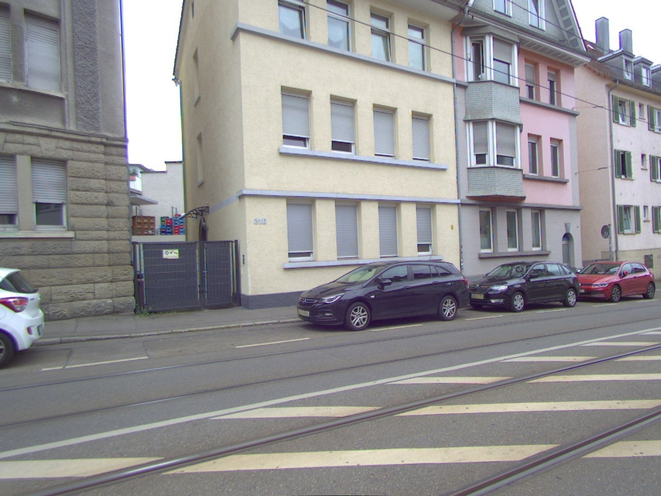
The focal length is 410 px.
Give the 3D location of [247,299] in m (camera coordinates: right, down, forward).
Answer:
(-2.35, 1.41, 11.64)

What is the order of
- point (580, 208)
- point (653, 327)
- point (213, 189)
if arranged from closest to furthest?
point (653, 327), point (213, 189), point (580, 208)

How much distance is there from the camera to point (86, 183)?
10.1 m

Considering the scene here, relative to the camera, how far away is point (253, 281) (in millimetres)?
11774

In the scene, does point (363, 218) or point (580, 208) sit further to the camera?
point (580, 208)

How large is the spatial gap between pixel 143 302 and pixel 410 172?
9.67 m

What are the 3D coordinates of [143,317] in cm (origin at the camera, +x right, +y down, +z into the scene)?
(-454, 163, 1006)

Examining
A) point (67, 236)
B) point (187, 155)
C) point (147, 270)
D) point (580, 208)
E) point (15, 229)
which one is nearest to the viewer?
point (15, 229)

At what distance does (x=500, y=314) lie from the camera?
34.1ft

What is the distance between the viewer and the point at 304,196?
498 inches

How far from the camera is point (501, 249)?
16931 millimetres

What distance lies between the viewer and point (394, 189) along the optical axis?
14403 millimetres

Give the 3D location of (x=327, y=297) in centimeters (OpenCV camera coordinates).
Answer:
(-5, 103, 875)

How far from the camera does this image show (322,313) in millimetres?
8683

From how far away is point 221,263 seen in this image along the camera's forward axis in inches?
475

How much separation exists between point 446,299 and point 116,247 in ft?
27.8

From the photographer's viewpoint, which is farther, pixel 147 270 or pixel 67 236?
pixel 147 270

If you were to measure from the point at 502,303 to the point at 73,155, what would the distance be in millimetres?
11855

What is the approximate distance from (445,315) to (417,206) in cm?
597

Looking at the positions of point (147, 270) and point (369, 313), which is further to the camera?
point (147, 270)

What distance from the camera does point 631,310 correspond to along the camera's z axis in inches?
428

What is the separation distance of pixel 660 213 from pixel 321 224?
78.5 feet

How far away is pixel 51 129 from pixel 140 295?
4.33m
